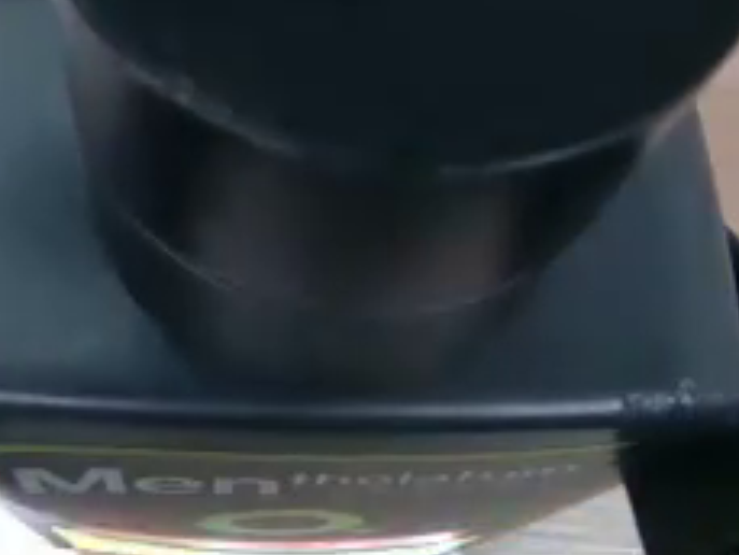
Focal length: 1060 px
What distance is there between point (301, 450) and point (395, 356)? Use centimeters. ~1.5 centimeters
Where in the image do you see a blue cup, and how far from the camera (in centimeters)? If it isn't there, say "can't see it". can't see it
What's the straight distance from the black container at (311, 104) over to point (279, 388)? Use centimeters. If it isn't there, say "can't see it". ~3.1 centimeters
